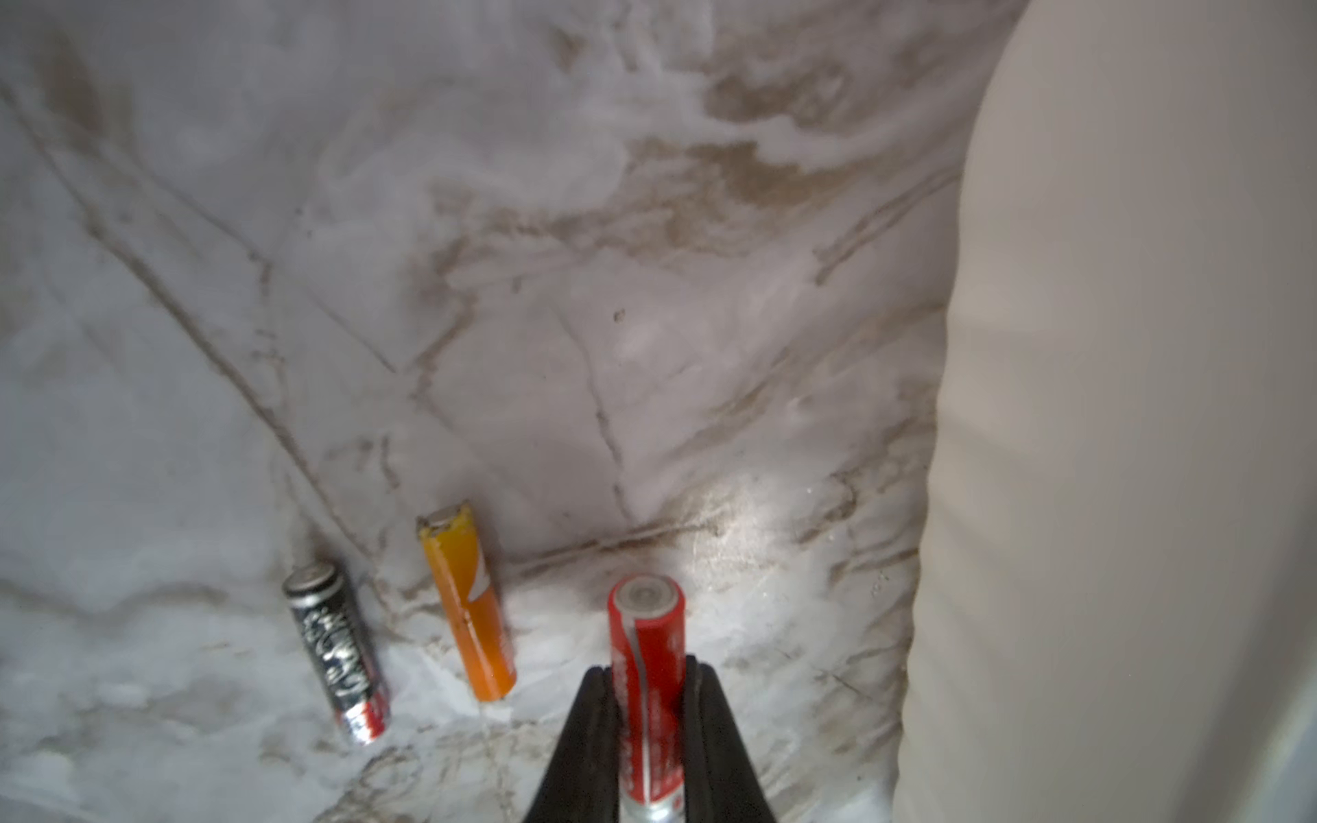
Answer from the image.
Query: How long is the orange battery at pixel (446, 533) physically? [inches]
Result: 1.7
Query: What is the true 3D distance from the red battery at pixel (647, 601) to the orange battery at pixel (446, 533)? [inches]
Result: 1.7
